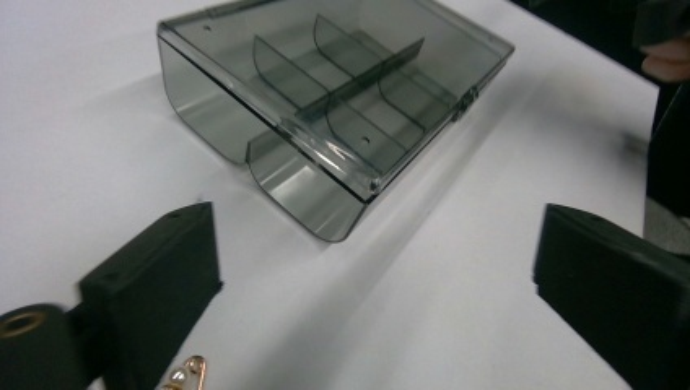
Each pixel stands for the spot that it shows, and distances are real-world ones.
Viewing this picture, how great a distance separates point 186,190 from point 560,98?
342mm

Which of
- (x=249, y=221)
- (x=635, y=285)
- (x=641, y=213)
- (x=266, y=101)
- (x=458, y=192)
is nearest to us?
(x=635, y=285)

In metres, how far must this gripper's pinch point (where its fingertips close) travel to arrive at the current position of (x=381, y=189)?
0.031

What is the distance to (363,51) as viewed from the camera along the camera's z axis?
0.921ft

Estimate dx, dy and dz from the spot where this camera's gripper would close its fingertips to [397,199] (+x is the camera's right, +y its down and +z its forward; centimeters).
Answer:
(2.1, -0.5, 9.0)

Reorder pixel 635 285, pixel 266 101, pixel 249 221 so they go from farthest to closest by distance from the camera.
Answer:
1. pixel 249 221
2. pixel 266 101
3. pixel 635 285

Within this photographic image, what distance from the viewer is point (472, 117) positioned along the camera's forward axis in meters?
0.274

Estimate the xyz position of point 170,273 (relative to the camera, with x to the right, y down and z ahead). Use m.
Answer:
(-0.035, 0.016, 0.069)

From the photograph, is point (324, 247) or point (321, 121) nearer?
point (324, 247)

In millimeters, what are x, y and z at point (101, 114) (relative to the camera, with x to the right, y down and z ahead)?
(-124, -41, 179)

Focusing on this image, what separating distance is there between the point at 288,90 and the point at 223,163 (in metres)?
0.072

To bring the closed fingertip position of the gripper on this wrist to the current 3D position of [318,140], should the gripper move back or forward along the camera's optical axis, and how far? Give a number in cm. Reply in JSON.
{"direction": "forward", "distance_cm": 3.0}

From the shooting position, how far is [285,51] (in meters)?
0.239

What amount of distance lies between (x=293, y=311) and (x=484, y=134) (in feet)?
0.646

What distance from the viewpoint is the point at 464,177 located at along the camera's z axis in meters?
0.232

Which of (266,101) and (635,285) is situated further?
(266,101)

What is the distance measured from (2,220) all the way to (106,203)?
3.5 centimetres

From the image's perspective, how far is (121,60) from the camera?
0.204 meters

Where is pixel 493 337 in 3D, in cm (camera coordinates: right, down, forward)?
(7.2, 6.9, 17.0)

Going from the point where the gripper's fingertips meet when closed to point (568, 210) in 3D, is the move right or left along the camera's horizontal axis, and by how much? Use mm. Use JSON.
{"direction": "right", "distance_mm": 44}

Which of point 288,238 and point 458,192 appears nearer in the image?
point 288,238

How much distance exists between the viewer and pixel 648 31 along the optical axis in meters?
0.174

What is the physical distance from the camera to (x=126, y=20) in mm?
225

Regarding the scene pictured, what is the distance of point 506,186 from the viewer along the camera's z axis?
23.9cm

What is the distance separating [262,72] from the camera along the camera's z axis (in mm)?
222

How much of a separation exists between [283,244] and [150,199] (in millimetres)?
64

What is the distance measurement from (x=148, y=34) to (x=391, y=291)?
0.216 metres
